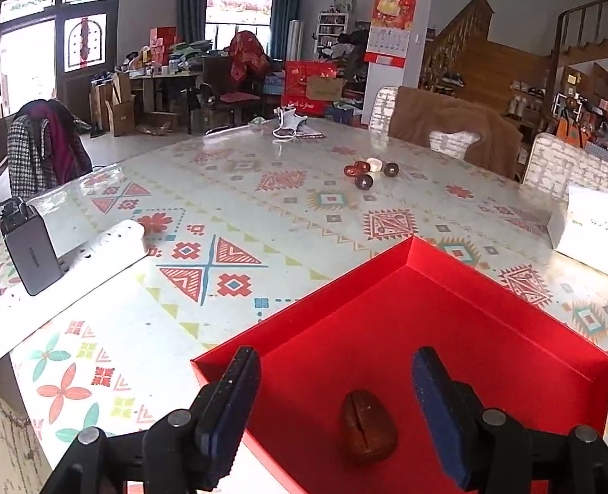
<question>Say the depth of the red tray at (445, 333). I need it in m. A rough figure will do. Just the number.</question>
<answer>0.24</answer>
<question>Which is the more faraway one, the spot at (444, 218) or the spot at (192, 474)?</question>
<answer>spot at (444, 218)</answer>
<question>Which is closer: the spot at (340, 1), the spot at (463, 218)?</question>
<answer>spot at (463, 218)</answer>
<question>Does the camera see the spot at (420, 425) at a greater distance than the spot at (133, 134)?</question>
<answer>No</answer>
<question>Looking at this photo, what's the depth of the spot at (275, 388)? I need it in m. A rough figure will do. Just the number.</question>
<answer>0.20</answer>
